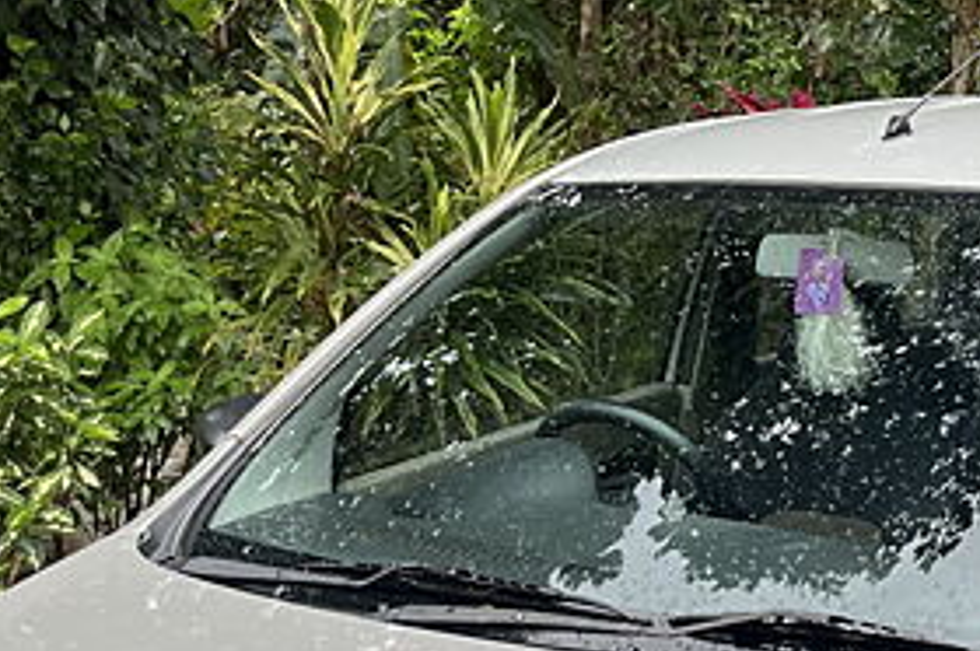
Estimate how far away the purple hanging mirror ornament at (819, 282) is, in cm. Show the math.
Opposite edges: (816, 247), (816, 316)
True span ≈ 10.2 cm
Span in pixels = 316 - 247 = 69 px
Focal length ≈ 1990 px
Distance = focal length * true span / span in pixels = 1990 * 10.2 / 69 = 294.2 cm
